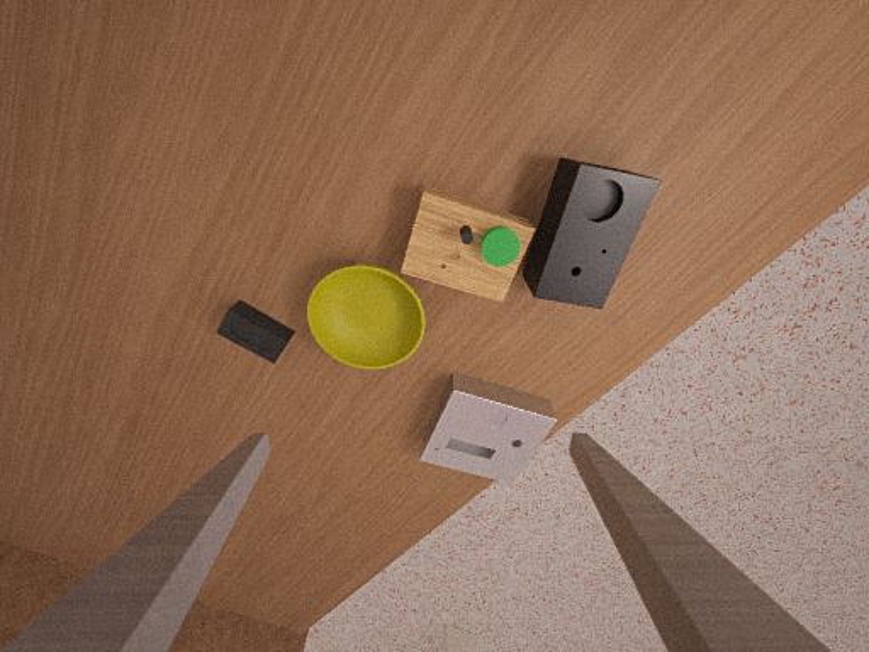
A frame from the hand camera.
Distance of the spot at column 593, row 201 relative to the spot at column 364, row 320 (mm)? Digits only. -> 257
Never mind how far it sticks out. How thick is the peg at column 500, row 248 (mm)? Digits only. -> 34
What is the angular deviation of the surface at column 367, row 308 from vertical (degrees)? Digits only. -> 90
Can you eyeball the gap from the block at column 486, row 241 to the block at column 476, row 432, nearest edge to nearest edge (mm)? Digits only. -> 120
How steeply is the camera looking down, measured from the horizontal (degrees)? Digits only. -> 60
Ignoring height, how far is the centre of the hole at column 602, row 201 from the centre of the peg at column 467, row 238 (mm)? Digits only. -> 112
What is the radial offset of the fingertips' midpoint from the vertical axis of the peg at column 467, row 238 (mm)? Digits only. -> 28
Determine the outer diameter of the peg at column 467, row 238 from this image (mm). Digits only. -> 11
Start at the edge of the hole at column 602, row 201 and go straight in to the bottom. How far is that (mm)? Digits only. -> 11
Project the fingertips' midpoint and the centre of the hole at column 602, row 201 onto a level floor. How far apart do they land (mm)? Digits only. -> 138
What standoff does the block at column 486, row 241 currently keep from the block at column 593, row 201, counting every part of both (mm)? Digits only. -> 12
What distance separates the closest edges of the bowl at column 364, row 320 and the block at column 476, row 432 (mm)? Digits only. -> 68
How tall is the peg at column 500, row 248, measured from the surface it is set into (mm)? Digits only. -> 13
